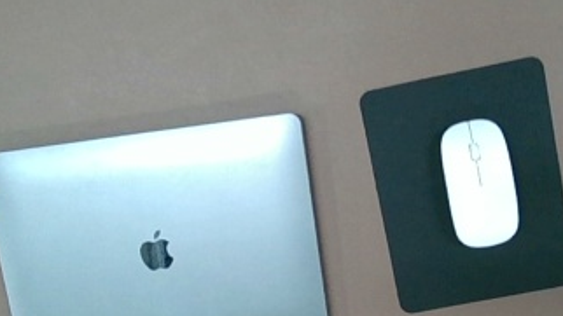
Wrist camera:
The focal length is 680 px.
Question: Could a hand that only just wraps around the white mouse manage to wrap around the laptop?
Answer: No.

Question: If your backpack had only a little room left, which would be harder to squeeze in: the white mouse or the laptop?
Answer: The laptop.

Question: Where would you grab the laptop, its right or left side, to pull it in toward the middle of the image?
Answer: Right.

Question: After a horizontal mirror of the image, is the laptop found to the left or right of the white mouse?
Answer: Right.

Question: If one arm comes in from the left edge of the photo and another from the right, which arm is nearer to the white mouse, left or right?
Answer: Right.

